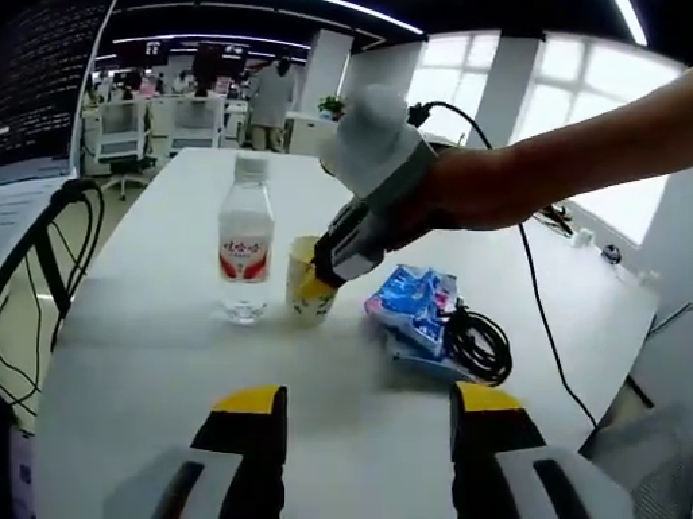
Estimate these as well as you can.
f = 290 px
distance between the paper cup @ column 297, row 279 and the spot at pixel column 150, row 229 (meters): 0.319
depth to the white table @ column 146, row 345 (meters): 0.232
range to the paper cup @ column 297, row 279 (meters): 0.285
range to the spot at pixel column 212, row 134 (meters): 2.172
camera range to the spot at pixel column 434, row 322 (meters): 0.338
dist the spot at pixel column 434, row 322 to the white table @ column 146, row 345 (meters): 0.337
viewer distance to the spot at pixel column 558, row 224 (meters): 1.384
